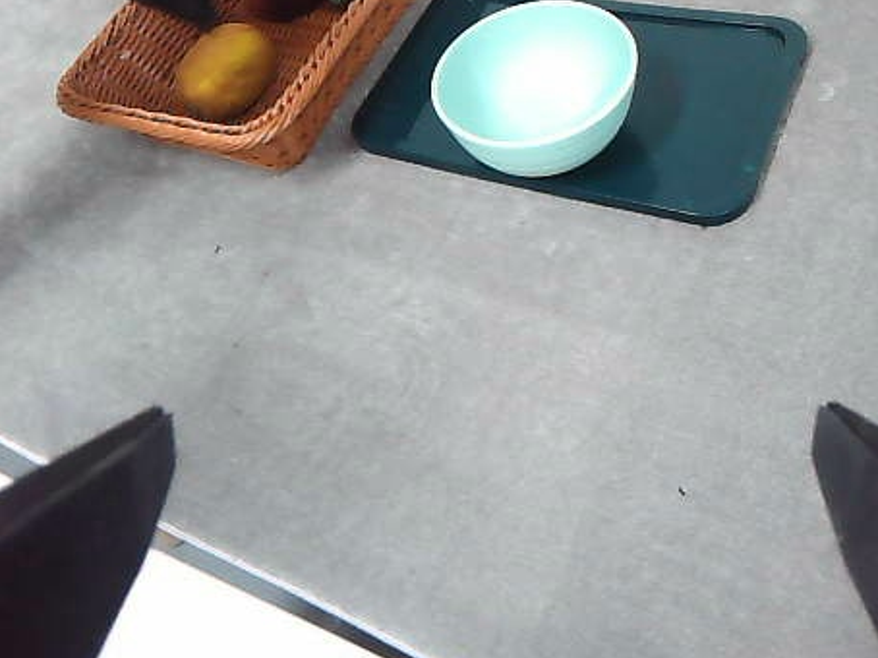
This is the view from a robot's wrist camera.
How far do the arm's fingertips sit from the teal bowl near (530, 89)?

Around 45cm

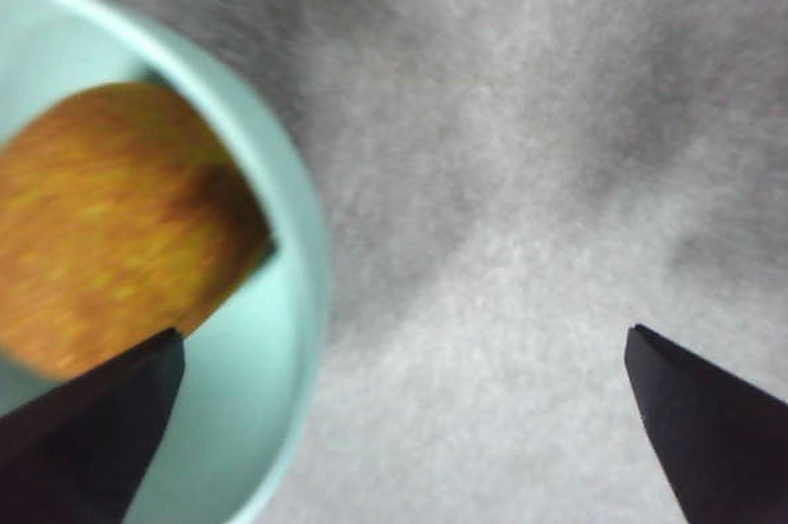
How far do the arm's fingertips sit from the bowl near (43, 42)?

Around 10cm

